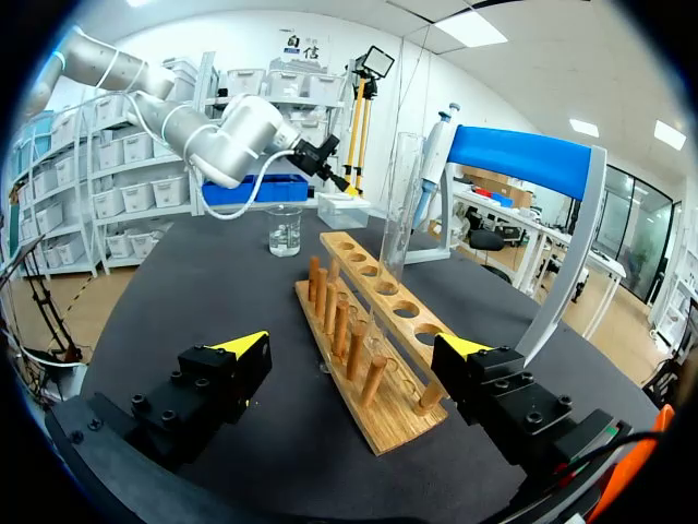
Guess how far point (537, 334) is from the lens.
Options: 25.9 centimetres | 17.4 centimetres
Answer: 17.4 centimetres
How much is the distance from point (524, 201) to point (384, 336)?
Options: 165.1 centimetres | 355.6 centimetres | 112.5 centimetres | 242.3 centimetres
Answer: 355.6 centimetres
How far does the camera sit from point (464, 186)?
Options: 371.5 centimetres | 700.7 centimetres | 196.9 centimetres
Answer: 196.9 centimetres
